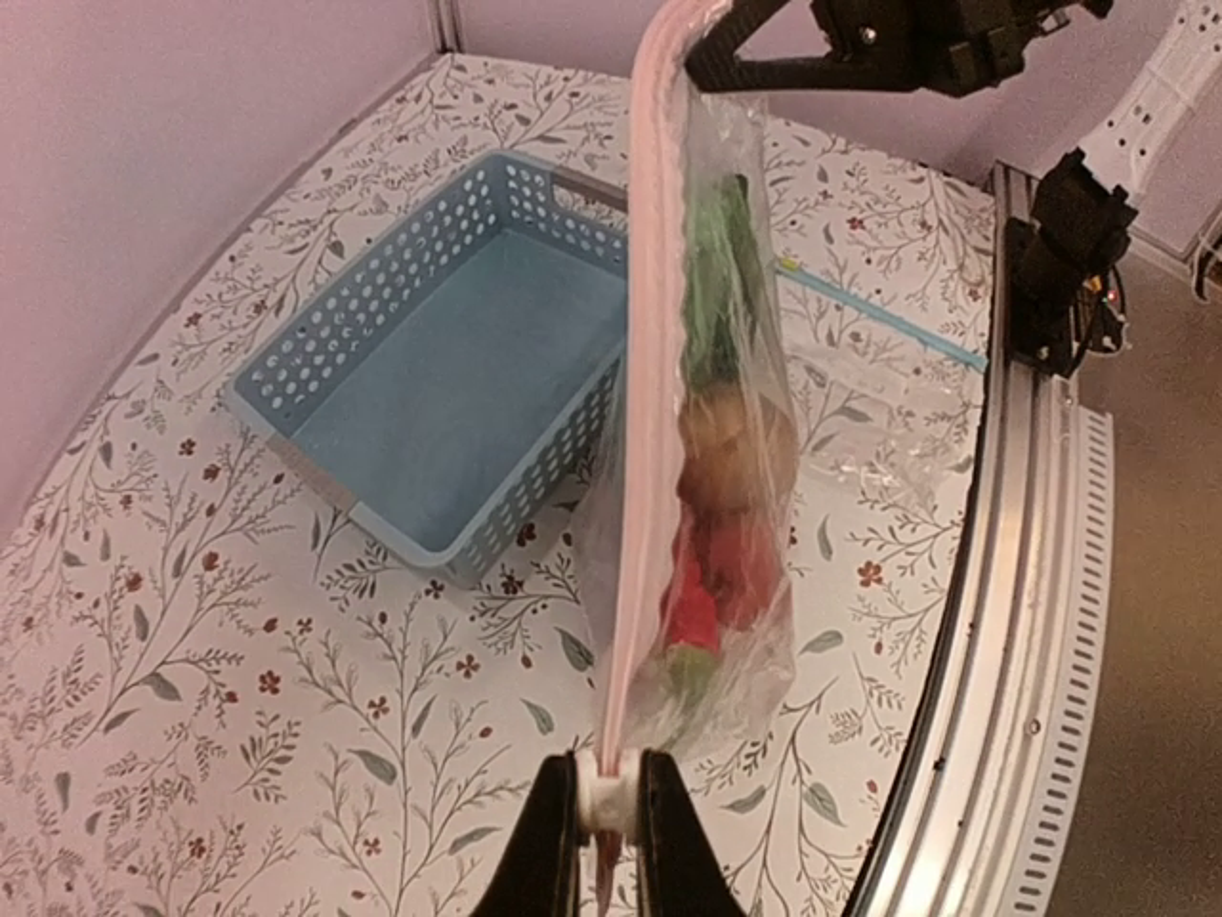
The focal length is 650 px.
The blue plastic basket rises 8.4 centimeters from the table.
